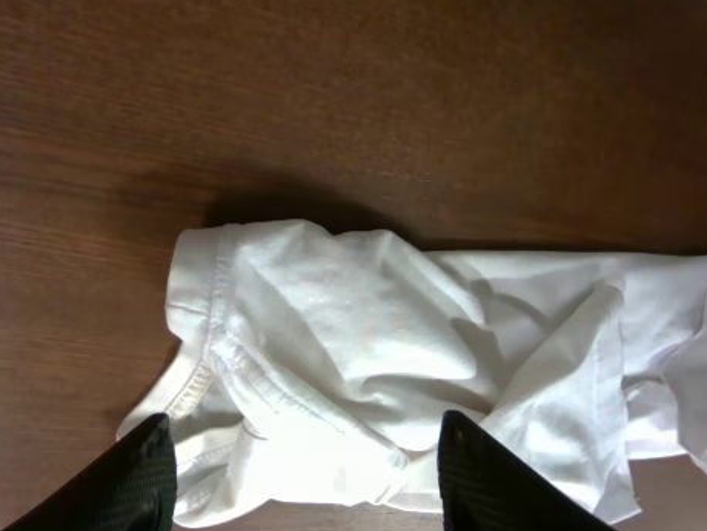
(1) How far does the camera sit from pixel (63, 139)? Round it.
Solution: about 0.18 m
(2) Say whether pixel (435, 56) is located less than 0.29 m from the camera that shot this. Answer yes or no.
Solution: yes
